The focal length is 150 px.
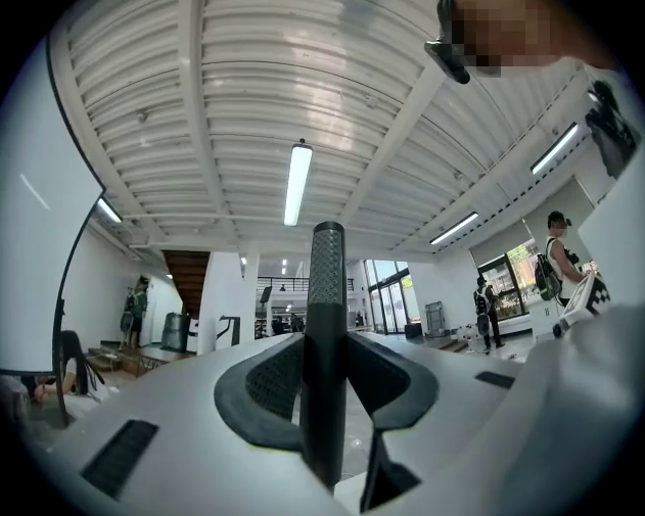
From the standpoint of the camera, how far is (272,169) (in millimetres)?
1698

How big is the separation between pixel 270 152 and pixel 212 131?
2.243ft

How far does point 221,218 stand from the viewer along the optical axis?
7.197 ft

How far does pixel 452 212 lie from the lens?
2373 millimetres

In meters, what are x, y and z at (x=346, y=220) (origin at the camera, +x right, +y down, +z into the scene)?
(0.392, -0.634, 2.518)

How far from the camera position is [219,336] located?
2499mm

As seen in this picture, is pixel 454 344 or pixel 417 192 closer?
pixel 417 192

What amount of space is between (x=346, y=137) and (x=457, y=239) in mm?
4500

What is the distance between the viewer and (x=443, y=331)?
3.826 m

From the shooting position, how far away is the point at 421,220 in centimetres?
282.2

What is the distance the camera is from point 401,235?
3076mm

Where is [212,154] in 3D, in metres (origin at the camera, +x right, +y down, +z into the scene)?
(-1.263, -1.181, 1.348)

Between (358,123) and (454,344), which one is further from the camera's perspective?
(454,344)

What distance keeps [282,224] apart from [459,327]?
5517 millimetres

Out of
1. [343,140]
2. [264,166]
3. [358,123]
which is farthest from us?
[264,166]

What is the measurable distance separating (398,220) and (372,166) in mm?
1515

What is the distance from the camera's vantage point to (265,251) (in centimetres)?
306.8

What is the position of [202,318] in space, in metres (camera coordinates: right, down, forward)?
(-2.214, 1.117, 2.338)

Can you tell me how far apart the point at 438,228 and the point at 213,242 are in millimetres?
4959

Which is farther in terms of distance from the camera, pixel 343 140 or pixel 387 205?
pixel 387 205

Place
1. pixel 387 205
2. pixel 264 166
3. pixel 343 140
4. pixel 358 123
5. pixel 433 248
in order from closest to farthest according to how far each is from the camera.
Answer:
pixel 358 123
pixel 343 140
pixel 264 166
pixel 387 205
pixel 433 248

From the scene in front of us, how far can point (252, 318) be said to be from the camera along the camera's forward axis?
250.2 centimetres

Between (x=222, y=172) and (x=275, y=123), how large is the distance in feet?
3.089
